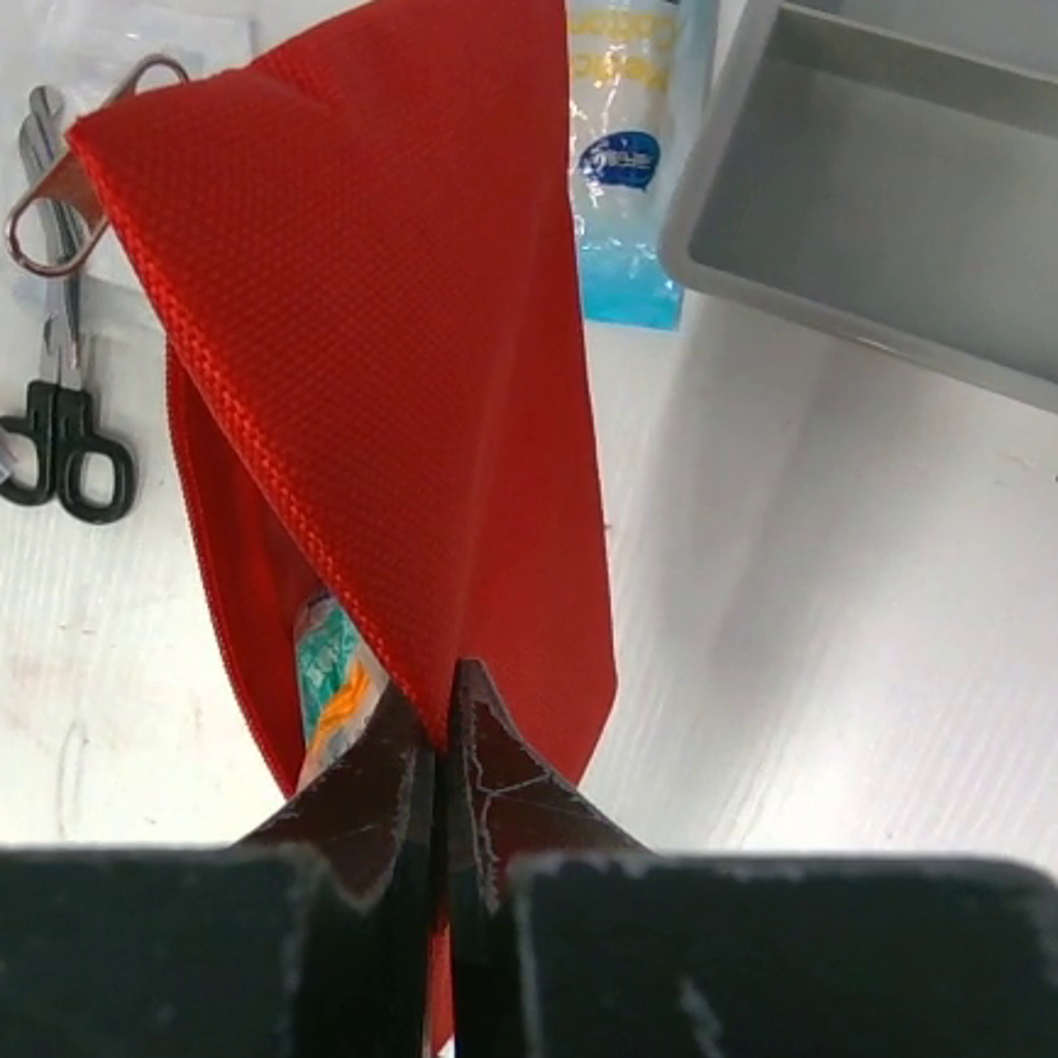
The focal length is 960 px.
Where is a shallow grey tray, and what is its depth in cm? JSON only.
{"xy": [1003, 223], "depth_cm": 26.2}
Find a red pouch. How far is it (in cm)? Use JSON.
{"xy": [340, 213], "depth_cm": 10.0}
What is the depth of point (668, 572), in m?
0.301
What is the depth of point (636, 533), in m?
0.302
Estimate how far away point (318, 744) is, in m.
0.174
